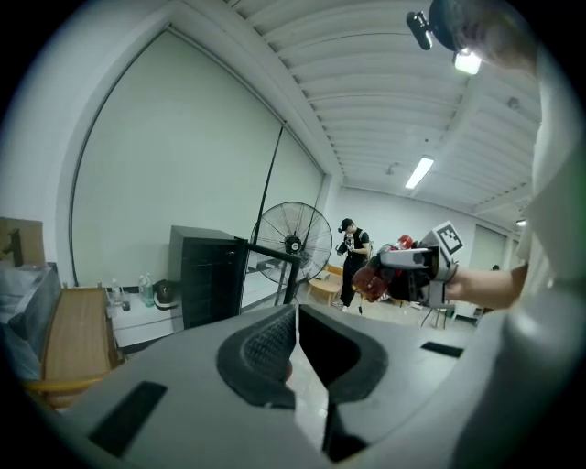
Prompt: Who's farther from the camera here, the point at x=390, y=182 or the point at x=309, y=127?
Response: the point at x=390, y=182

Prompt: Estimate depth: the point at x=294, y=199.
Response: about 2.37 metres

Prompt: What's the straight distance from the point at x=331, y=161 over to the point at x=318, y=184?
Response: about 0.61 metres

